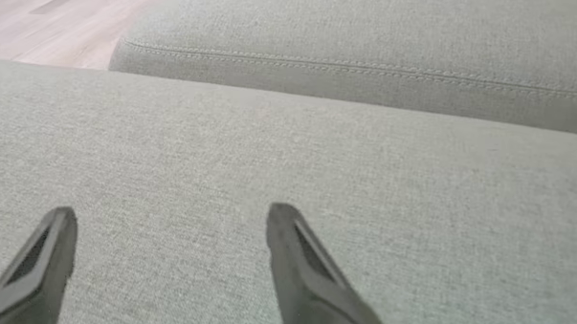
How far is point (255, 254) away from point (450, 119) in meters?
0.183

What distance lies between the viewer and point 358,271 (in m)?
0.196

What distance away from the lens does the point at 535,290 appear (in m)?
0.197

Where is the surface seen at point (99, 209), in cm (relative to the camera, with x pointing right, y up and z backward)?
(-9.0, -2.3, -21.5)

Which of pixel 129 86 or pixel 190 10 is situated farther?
pixel 190 10

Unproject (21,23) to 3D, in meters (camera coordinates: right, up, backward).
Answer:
(-0.971, 0.523, -1.583)

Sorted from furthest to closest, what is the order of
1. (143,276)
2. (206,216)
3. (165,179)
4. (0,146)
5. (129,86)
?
1. (129,86)
2. (0,146)
3. (165,179)
4. (206,216)
5. (143,276)

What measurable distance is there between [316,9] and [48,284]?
0.502 meters

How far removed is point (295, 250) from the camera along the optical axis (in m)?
0.093

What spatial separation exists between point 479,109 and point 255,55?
0.694ft

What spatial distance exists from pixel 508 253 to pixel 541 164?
0.086 m

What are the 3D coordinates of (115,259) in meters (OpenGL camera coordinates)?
(-0.073, -0.042, -0.189)

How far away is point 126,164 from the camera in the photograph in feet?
0.822

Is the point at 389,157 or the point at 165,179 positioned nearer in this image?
the point at 165,179

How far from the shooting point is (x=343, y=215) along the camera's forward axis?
22.4 centimetres

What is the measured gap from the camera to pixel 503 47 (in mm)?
485

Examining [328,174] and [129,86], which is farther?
[129,86]

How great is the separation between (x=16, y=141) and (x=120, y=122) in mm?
67

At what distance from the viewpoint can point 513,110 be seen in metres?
0.463

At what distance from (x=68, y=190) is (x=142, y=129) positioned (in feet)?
0.238

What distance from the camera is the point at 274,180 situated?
0.805 ft

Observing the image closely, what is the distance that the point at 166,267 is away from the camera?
0.620 feet

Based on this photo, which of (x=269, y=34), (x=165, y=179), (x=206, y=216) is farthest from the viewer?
(x=269, y=34)
